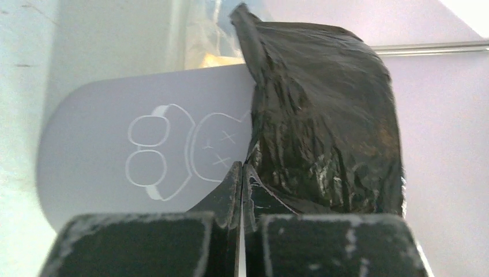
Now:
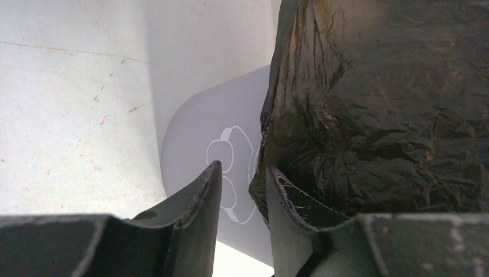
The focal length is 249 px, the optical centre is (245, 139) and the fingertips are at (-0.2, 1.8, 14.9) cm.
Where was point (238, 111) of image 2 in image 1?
[175, 92]
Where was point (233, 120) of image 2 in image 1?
[170, 99]
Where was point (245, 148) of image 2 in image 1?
[184, 123]
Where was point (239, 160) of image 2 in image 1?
[176, 134]
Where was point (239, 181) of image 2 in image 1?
[171, 155]
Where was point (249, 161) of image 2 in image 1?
[189, 135]
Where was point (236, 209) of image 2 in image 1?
[161, 185]
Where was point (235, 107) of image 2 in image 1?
[173, 89]
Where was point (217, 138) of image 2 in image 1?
[148, 113]
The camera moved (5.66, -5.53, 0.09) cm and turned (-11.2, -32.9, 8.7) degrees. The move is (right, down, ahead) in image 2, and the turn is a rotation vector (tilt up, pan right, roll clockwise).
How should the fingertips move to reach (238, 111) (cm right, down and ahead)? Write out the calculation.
Match in image 1: (175, 92)
Lens distortion: small
With the camera's turn undone = (175, 92) rotated by (11.2, 32.9, -8.7) degrees = (311, 38)
Shift in x = 311 - 238 = 73 px
Pixels from centre = 311 - 245 = 66 px
Depth = (focal length * move right - pixels from centre * move ahead) / shift = (249 * 5.66 - 66 * 0.09) / 73 = (1409.34 - 5.94) / 73 = 1403.4 / 73 = 19.2 cm
Right of the camera = (x - centre x) * depth / focal length = (238 - 245) * 19.2 / 249 = -0.5 cm
Down from the camera = (y - centre y) * depth / focal length = (111 - 139) * 19.2 / 249 = -2.2 cm
Offset = (right, down, depth) - fingertips = (-0.5, -2.2, 19.2) - (-0.2, 1.8, 14.9) = (-0.3, -4.0, 4.3) cm
Between the fingers? no
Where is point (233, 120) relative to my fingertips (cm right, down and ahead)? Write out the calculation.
Match in image 1: (170, 99)
Lens distortion: small
With the camera's turn undone = (170, 99) rotated by (11.2, 32.9, -8.7) degrees = (307, 48)
Shift in x = 307 - 233 = 74 px
Pixels from centre = 307 - 245 = 62 px
Depth = (focal length * move right - pixels from centre * move ahead) / shift = (249 * 5.66 - 62 * 0.09) / 74 = (1409.34 - 5.58) / 74 = 1403.76 / 74 = 19.0 cm
Right of the camera = (x - centre x) * depth / focal length = (233 - 245) * 19.0 / 249 = -0.9 cm
Down from the camera = (y - centre y) * depth / focal length = (120 - 139) * 19.0 / 249 = -1.4 cm
Offset = (right, down, depth) - fingertips = (-0.9, -1.4, 19.0) - (-0.2, 1.8, 14.9) = (-0.7, -3.2, 4.1) cm
Between the fingers? no
